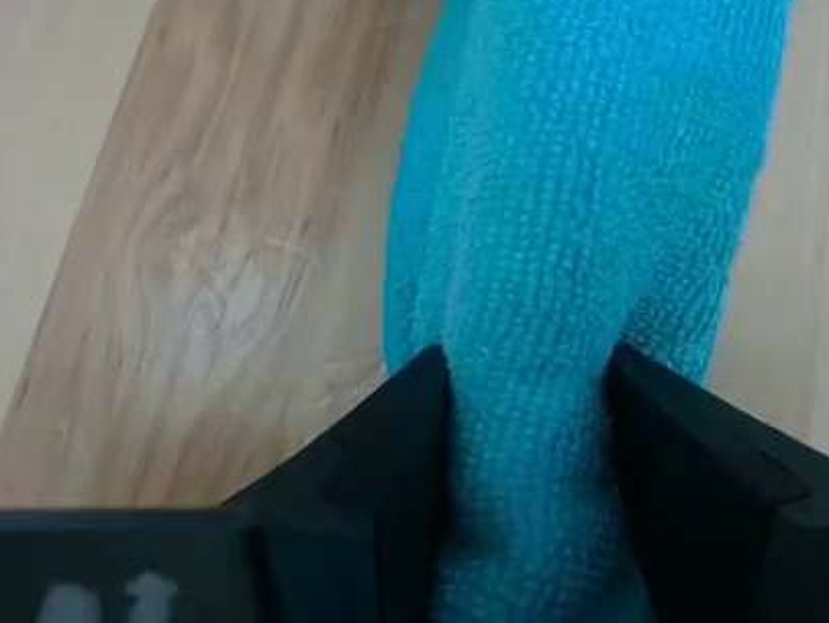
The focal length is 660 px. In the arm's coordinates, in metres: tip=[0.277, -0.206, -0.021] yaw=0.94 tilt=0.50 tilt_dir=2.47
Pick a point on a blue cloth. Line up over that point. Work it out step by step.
Blue cloth: pixel (584, 146)
Where the gripper would land: (522, 377)
Offset right in the picture: about 0.007 m
Offset up in the picture: about 0.034 m
Picture right, in the arm's axes = (cos(yaw), sin(yaw)) = (cos(0.94), sin(0.94)) = (0.590, 0.808)
Picture up, in the arm's axes = (-sin(yaw), cos(yaw)) = (-0.808, 0.590)
Move = offset right * picture right + offset up * picture up = 0.007 * (0.590, 0.808) + 0.034 * (-0.808, 0.590) = (-0.023, 0.026) m
New position = tip + move = (0.277, -0.206) + (-0.023, 0.026) = (0.254, -0.180) m
Length of the move = sqrt((-0.023)^2 + 0.026^2) = 0.035 m
Lined up already (within 0.02 m)? 0.035 >= 0.02, so no
